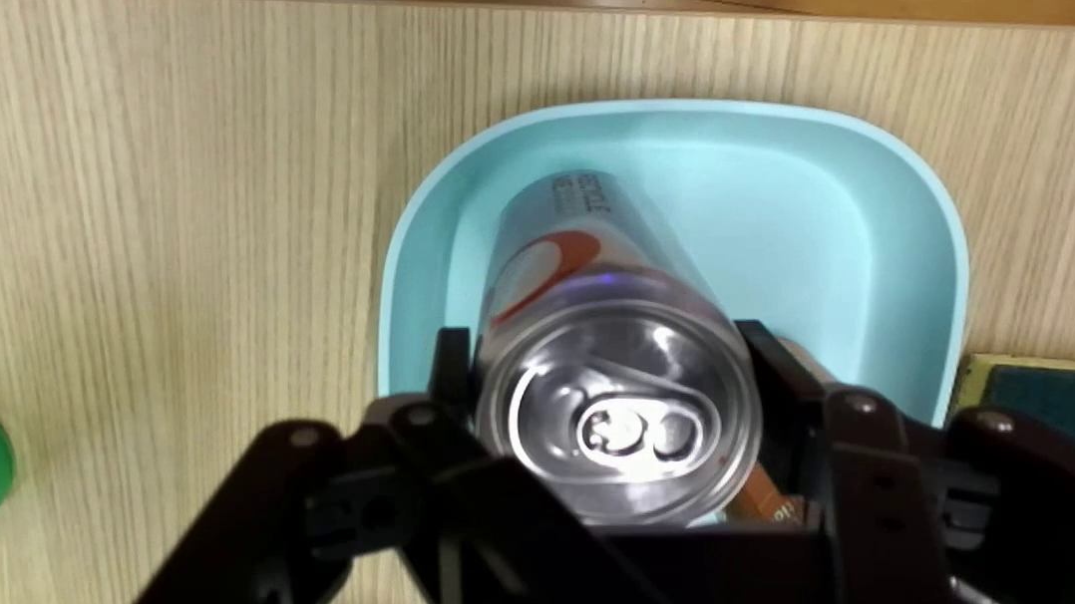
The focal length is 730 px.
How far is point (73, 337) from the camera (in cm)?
27.4
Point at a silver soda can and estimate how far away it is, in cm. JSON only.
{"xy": [620, 400], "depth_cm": 13.8}
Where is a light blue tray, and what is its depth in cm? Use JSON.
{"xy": [806, 207], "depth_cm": 24.9}
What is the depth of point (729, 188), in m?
0.248
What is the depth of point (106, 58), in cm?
24.2
